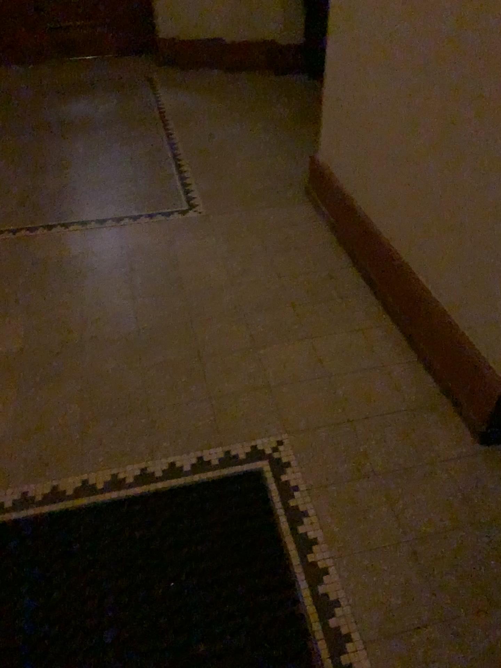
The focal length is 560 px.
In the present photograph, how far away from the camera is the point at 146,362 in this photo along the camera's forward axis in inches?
75.9

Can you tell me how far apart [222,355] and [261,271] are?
1.77ft

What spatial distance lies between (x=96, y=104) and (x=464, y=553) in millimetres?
3810

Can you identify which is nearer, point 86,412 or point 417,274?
point 86,412

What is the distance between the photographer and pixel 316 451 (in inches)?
64.1

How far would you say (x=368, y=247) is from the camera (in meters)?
2.20

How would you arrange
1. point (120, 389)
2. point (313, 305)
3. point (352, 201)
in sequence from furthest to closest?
point (352, 201) > point (313, 305) > point (120, 389)

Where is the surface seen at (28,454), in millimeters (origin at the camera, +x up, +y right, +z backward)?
(-375, -651, -1637)

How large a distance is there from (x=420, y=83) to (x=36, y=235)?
1.81 metres

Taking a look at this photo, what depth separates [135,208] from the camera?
2.80 metres

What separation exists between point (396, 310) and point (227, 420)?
76 centimetres

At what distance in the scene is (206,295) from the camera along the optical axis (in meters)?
2.23

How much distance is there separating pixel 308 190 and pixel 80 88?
2.45 meters

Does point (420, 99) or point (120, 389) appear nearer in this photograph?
point (420, 99)

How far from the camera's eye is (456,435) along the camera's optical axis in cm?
165

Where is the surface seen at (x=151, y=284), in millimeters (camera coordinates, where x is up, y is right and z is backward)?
(175, -404, -2291)

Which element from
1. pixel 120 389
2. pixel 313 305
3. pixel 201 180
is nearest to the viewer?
pixel 120 389

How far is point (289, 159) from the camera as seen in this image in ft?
10.7

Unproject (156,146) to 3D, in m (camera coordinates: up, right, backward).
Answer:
(1.12, -0.57, -3.43)

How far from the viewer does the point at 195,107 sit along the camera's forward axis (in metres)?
3.97

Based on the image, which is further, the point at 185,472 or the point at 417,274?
the point at 417,274

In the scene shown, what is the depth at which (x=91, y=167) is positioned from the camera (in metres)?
3.20

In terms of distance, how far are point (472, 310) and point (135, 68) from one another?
4.13m
